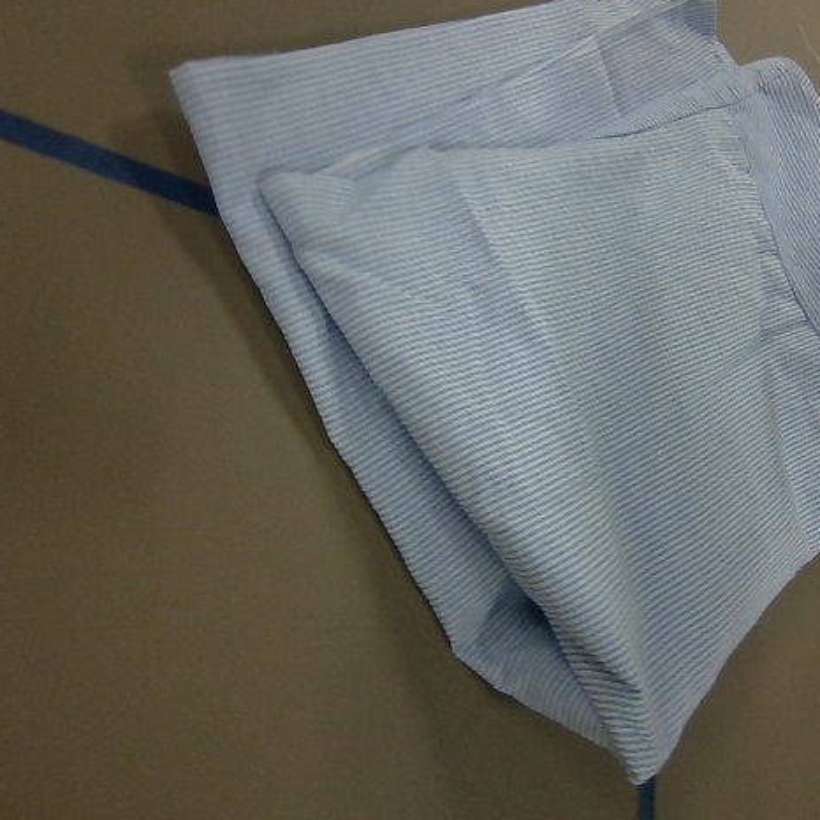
> Tell me the width of the cloth at <618, 326> in the real world. [cm]
32.1 cm
> How far from the camera would you say the cloth at <618, 326> is? [cm]
37.1 cm
